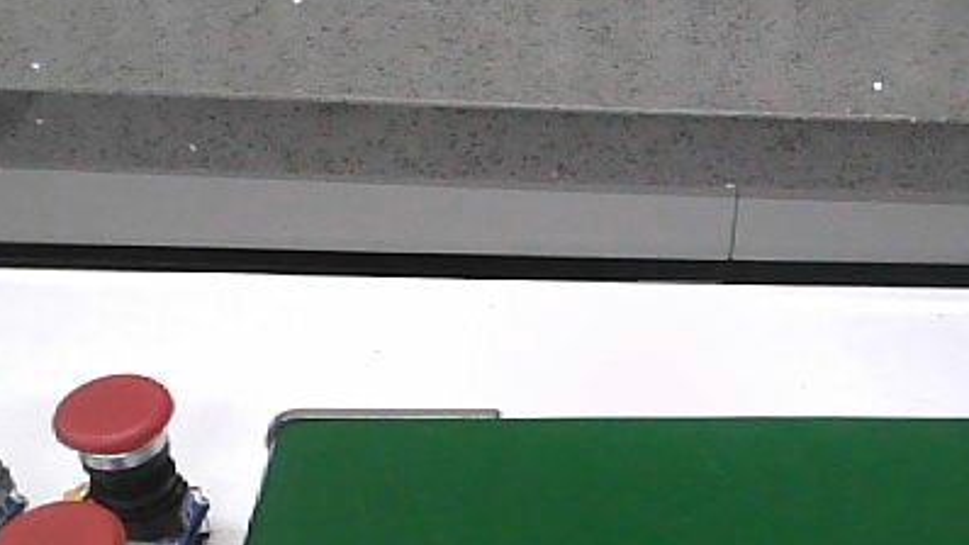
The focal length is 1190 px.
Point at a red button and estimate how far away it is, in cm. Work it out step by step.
Location: (113, 412)
Endpoints: (54, 414), (171, 414)
Apparent span = 171 - 54 = 117 px
Actual span ~ 3.7 cm
Distance = focal length * actual span / apparent span = 1190 * 3.7 / 117 = 37.6 cm
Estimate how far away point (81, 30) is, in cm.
58.2
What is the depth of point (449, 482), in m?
0.391
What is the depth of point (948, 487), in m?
0.397
